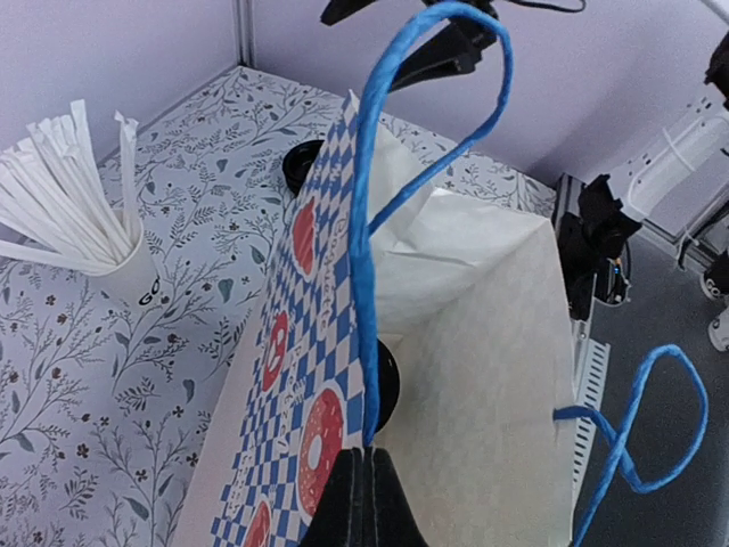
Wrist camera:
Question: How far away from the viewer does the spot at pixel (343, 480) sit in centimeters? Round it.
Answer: The spot at pixel (343, 480) sits 8 cm from the camera.

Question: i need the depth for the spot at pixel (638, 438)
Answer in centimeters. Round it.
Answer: Along the camera's viewing axis, the spot at pixel (638, 438) is 39 cm out.

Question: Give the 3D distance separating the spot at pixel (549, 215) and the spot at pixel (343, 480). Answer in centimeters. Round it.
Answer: A string stretched from the spot at pixel (549, 215) to the spot at pixel (343, 480) would measure 62 cm.

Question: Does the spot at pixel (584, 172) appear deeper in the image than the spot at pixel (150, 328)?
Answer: Yes

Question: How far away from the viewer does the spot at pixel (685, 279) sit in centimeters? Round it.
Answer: The distance between the lens and the spot at pixel (685, 279) is 56 cm.

